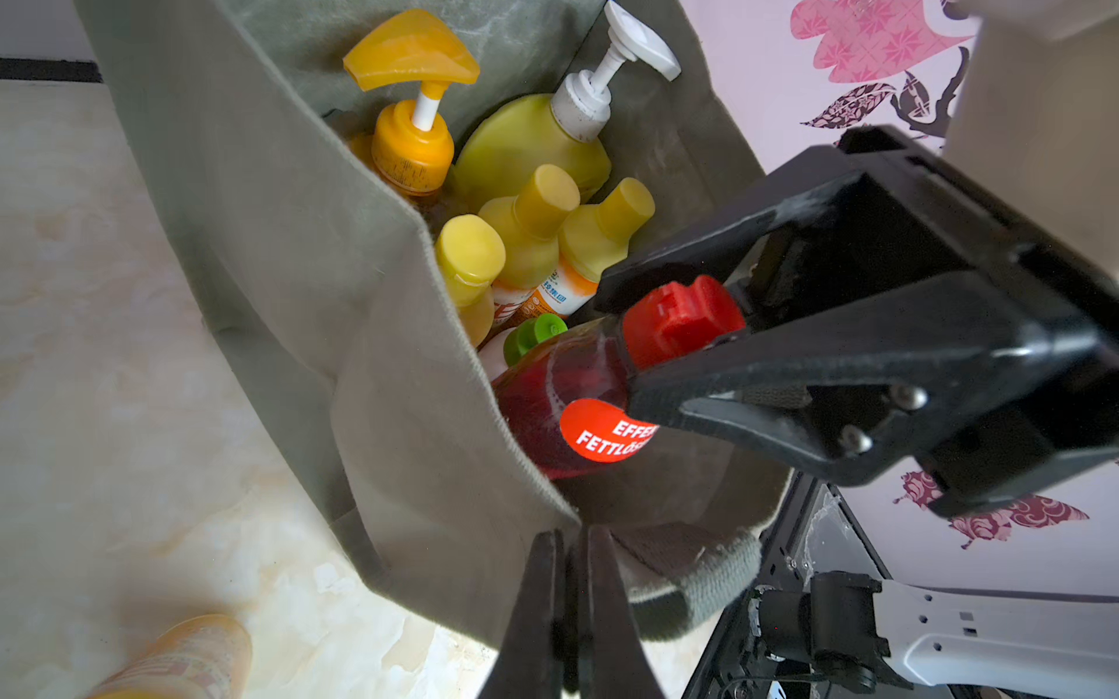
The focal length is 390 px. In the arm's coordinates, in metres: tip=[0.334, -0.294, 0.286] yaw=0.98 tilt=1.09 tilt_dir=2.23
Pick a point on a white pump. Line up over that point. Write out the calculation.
White pump: at (580, 100)
Going straight down, the gripper lands at: (377, 574)
Offset right in the picture ≈ 0.025 m
Offset up in the picture ≈ 0.231 m
Picture right, in the arm's axes = (cos(yaw), sin(yaw)) = (cos(0.98), sin(0.98)) = (0.557, 0.830)
Picture up, in the arm's axes = (-sin(yaw), cos(yaw)) = (-0.830, 0.557)
Move = offset right × picture right + offset up × picture up = 0.025 × (0.557, 0.830) + 0.231 × (-0.830, 0.557) = (-0.178, 0.149) m
Target = tip + move = (0.334, -0.294) + (-0.178, 0.149) = (0.156, -0.145) m
Distance to move = √((-0.178)² + 0.149²) = 0.232 m
Lined up before moving (within 0.02 m)? 0.232 ≥ 0.02, so no
